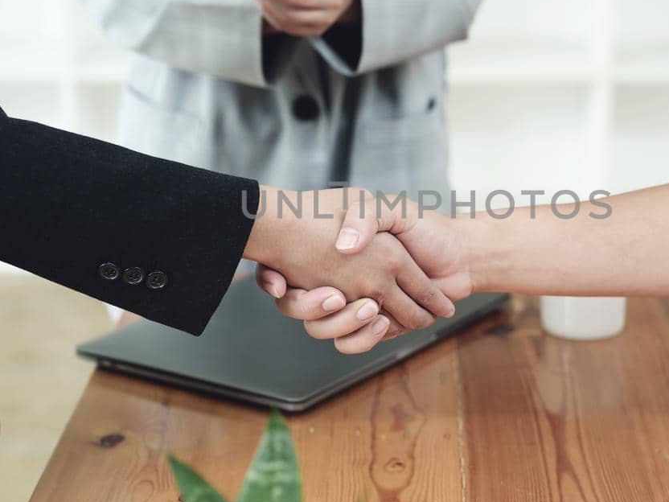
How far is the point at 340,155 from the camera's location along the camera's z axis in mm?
1760

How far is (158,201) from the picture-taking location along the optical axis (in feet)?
3.21

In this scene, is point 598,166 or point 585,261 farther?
point 598,166

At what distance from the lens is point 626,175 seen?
139 inches

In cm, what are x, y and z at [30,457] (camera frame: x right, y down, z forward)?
(-65, 44, 256)

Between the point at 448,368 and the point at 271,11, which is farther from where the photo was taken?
the point at 271,11

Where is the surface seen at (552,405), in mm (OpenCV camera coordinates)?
(212, 150, 1120)

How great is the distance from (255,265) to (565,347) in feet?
1.47

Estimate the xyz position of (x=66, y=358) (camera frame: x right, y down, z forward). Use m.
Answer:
(-0.69, 0.28, 3.07)

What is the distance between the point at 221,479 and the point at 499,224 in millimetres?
456

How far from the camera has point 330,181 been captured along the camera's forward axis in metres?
1.75

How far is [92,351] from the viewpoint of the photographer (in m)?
1.21

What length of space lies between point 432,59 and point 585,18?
5.46 ft

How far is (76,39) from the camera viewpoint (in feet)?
10.5

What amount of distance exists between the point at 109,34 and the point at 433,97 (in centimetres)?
50

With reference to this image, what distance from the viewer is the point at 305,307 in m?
1.17

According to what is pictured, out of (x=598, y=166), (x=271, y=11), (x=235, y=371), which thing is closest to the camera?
(x=235, y=371)

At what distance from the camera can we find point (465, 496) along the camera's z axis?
3.13 feet

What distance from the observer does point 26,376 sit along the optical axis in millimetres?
2967

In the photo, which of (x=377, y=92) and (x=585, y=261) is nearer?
(x=585, y=261)

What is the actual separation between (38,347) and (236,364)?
2.10 metres

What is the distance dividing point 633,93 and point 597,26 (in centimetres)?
45

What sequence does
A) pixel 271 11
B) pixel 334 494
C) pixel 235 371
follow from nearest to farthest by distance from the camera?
pixel 334 494, pixel 235 371, pixel 271 11
